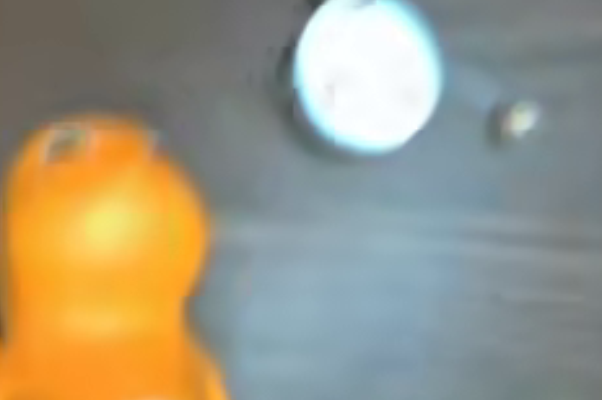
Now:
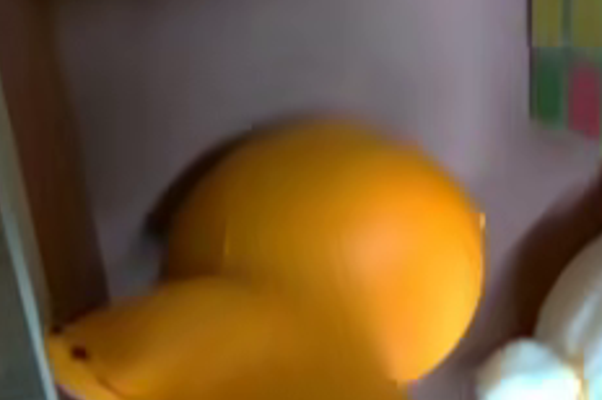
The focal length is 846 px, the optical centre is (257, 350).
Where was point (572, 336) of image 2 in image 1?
out of view
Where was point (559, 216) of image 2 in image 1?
out of view
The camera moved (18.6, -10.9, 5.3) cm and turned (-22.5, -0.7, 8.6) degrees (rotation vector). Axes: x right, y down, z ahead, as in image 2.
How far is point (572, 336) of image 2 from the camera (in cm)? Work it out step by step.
Same point in image 1: out of view, so can't triangulate
Depth by eye ≈ 18.4 cm
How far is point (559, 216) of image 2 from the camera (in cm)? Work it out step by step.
Same point in image 1: out of view, so can't triangulate
Depth by eye ≈ 22.0 cm
